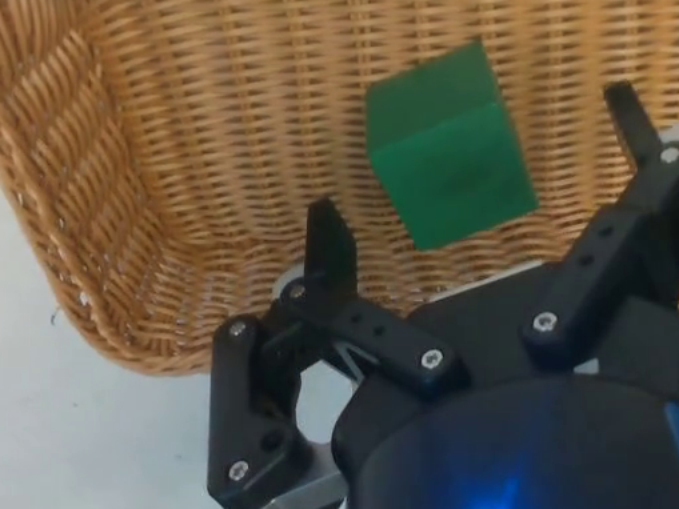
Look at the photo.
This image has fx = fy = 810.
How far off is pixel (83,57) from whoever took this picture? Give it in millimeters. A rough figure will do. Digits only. 319
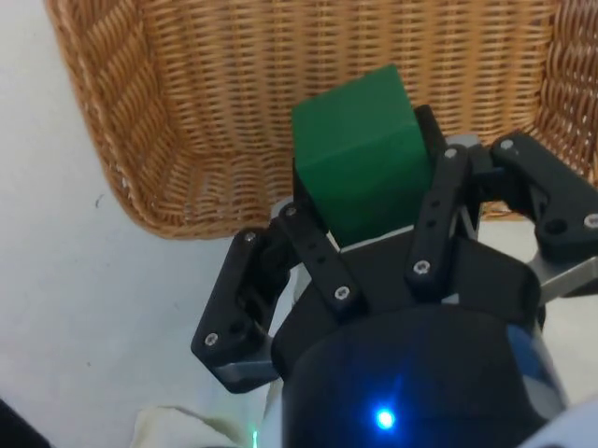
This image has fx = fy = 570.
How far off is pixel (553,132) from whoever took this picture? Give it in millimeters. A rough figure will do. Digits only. 363
